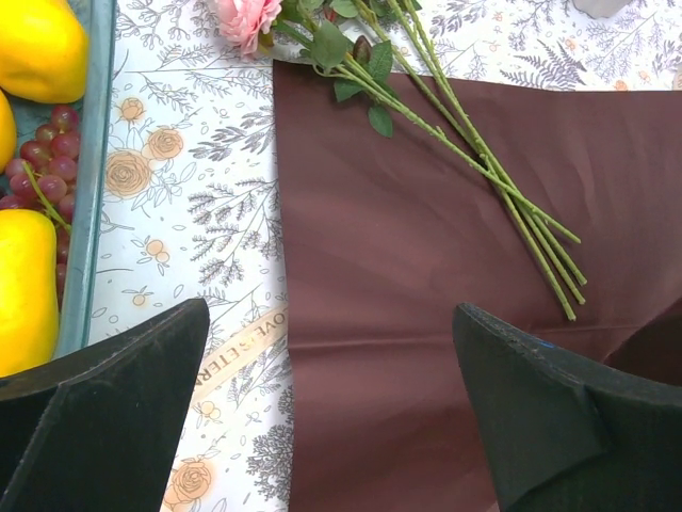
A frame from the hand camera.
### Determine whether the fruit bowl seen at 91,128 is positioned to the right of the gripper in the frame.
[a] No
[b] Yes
[a]

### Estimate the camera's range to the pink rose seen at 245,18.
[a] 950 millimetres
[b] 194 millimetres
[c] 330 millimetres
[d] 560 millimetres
[c]

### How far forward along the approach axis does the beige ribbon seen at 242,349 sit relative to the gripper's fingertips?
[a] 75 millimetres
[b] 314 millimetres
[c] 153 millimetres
[a]

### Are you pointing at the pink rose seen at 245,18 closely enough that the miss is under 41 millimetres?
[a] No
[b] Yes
[a]

